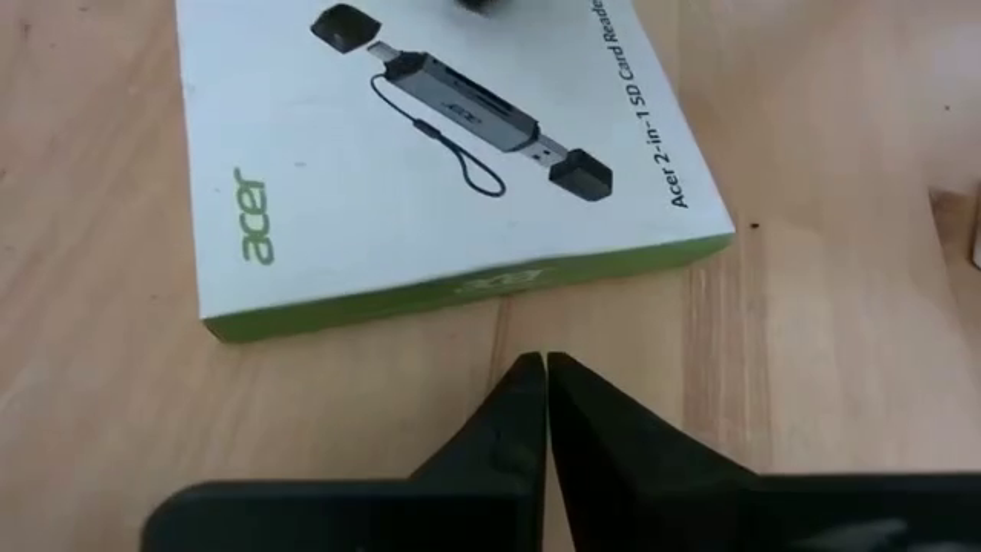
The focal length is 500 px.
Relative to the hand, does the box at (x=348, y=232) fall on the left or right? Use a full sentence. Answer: The box at (x=348, y=232) lies to the gripper's left.
